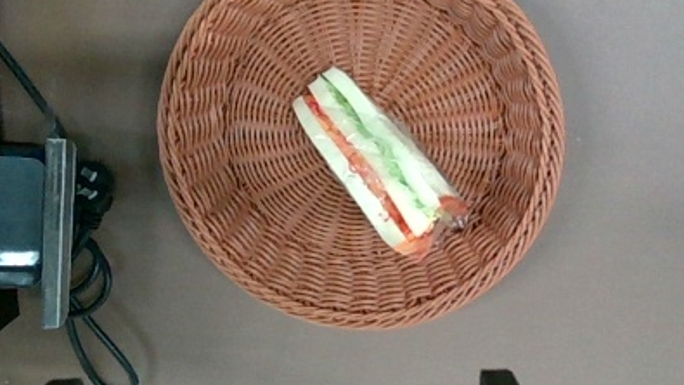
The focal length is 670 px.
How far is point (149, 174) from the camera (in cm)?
56.0
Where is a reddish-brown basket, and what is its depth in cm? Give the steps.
Location: (387, 7)
Edges: (160, 130), (563, 130)
Size in the image = 563 - 160 = 403 px
Actual size ≈ 28.8 cm
Distance = focal length * actual size / size in the image = 670 * 28.8 / 403 = 47.9 cm
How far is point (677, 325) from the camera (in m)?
0.558
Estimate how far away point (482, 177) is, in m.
0.524
